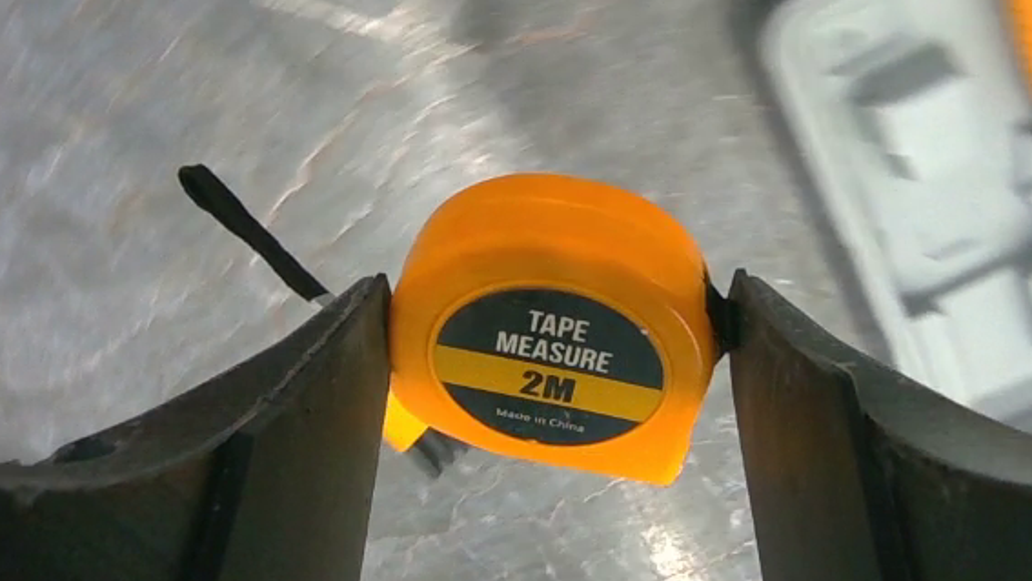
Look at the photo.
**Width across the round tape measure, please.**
My estimate is 55 millimetres.

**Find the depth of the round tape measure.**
Maybe 134 millimetres.

